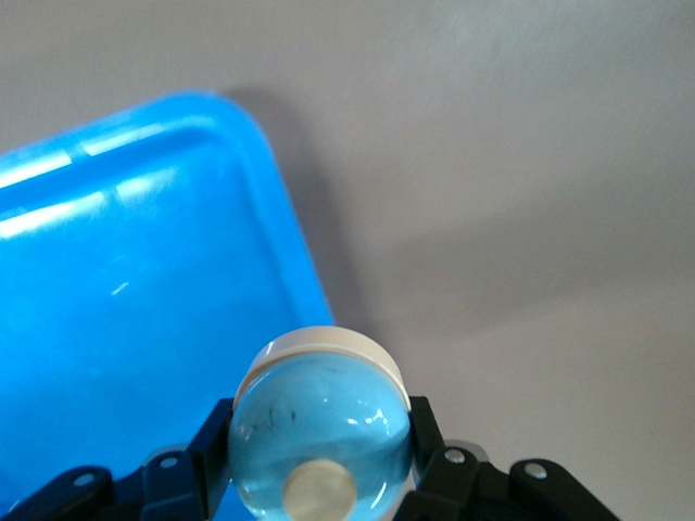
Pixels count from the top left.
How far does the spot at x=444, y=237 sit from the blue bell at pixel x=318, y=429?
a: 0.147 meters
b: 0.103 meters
a
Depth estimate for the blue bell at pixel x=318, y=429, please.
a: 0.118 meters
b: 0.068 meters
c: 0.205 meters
a
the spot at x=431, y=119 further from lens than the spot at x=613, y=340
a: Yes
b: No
b
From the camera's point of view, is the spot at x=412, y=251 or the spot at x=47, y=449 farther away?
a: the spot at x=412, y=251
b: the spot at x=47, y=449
b
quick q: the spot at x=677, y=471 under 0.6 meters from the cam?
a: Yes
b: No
a
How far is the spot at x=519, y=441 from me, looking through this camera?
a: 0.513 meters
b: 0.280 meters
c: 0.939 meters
b
